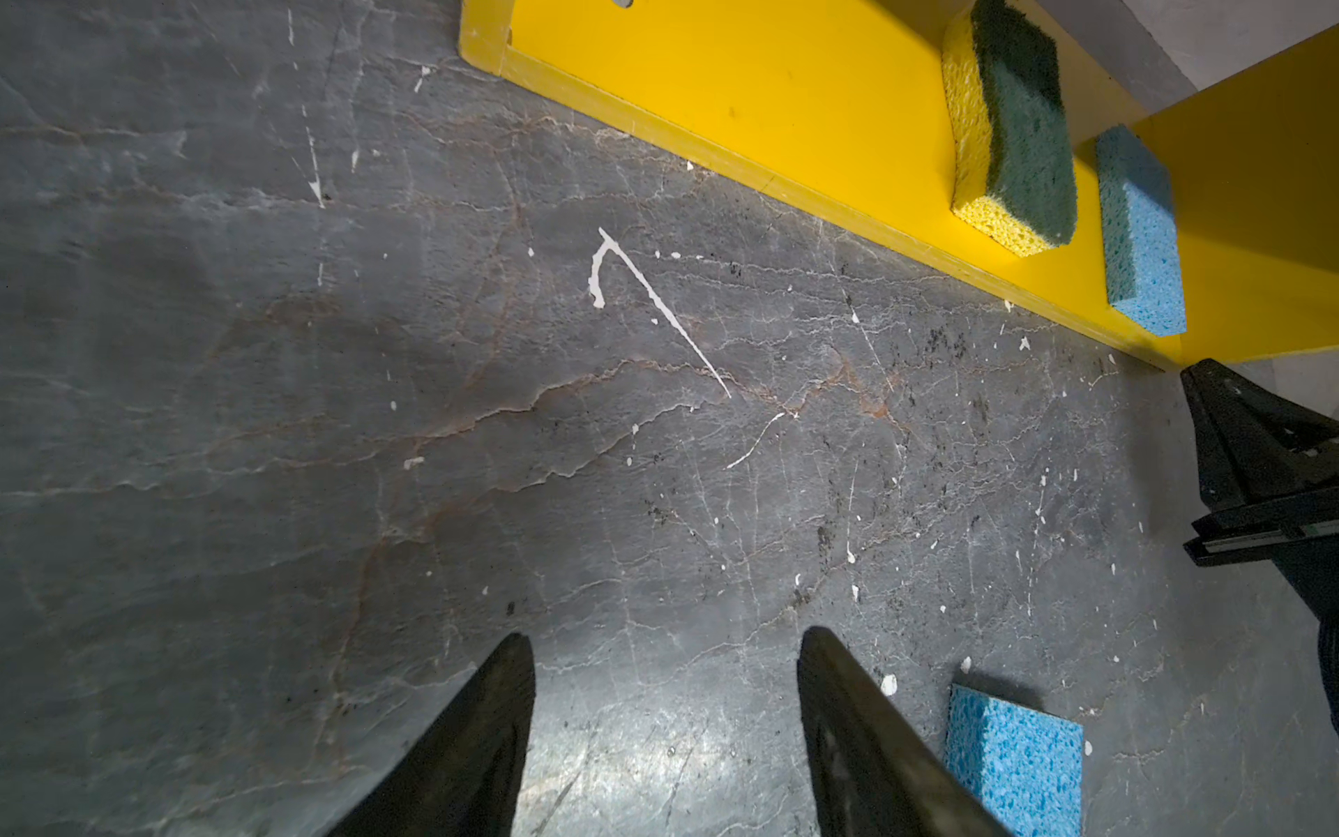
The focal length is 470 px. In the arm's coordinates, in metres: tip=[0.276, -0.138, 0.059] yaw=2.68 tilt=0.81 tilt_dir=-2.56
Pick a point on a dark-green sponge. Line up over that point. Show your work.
Dark-green sponge: at (1013, 130)
Going straight down, the gripper lands at: (590, 617)
Gap right in the picture ≈ 0.185 m
Gap up in the picture ≈ 0.191 m
Picture right, in the arm's axes = (cos(yaw), sin(yaw)) = (cos(2.68), sin(2.68)) = (-0.895, 0.445)
Picture up, in the arm's axes = (-sin(yaw), cos(yaw)) = (-0.445, -0.895)
Move = gap right × picture right + gap up × picture up = 0.185 × (-0.895, 0.445) + 0.191 × (-0.445, -0.895) = (-0.251, -0.089) m
Target = tip + move = (0.276, -0.138) + (-0.251, -0.089) = (0.025, -0.227) m
Distance to move = √((-0.251)² + (-0.089)²) = 0.266 m
Lined up to begin with (within 0.02 m)? 0.266 ≥ 0.02, so no
